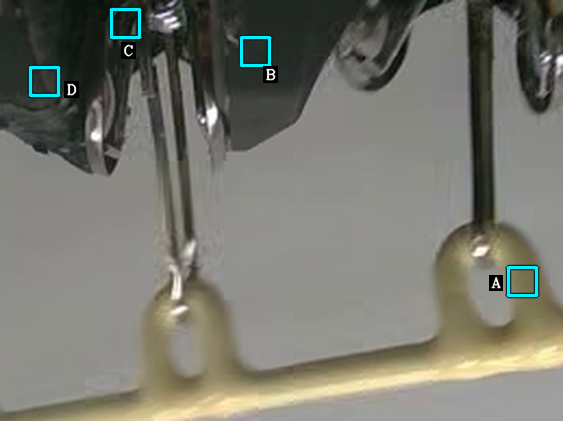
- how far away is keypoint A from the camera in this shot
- Around 0.125 metres.
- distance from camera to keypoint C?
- Looks like 0.093 metres.
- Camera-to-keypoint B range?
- I'd say 0.077 metres.
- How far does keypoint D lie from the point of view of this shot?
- Depth: 0.078 metres.
